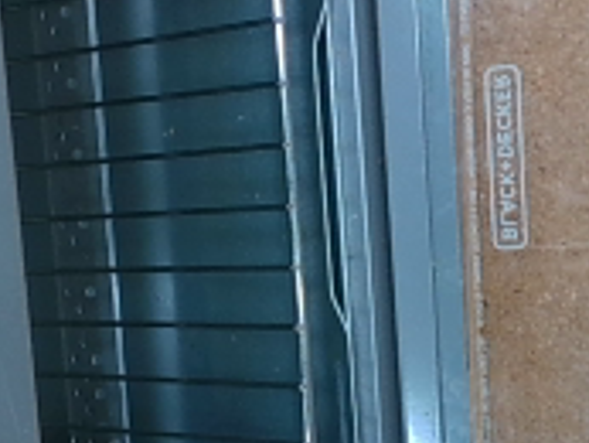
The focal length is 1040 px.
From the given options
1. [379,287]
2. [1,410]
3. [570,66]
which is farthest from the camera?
[570,66]

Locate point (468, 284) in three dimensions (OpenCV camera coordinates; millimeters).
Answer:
(68, 25, 411)

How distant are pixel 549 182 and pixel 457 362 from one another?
0.294ft

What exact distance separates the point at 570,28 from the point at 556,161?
0.160 ft

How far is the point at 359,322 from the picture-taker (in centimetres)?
34.6

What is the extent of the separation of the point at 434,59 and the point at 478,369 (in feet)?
0.438

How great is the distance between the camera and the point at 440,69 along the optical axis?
350 mm

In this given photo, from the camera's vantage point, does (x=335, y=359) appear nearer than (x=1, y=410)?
No

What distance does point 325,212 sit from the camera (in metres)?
0.345

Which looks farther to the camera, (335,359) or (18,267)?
(335,359)

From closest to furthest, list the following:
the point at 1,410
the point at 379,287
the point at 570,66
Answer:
1. the point at 1,410
2. the point at 379,287
3. the point at 570,66

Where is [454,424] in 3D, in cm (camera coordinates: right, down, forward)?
(5.4, 6.9, 35.4)

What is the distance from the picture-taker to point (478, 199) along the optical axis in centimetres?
41.5

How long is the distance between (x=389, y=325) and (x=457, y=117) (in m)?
0.094

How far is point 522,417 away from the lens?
0.413 metres

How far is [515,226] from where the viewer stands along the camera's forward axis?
409 millimetres

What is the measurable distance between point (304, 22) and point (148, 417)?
6.28 inches

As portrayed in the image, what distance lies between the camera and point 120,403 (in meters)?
0.399

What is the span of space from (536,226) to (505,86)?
0.180ft

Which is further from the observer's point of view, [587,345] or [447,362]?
[587,345]

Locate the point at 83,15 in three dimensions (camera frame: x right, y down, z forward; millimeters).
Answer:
(-82, -80, 407)

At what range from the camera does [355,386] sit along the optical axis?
1.152 feet

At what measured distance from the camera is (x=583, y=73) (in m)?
0.393
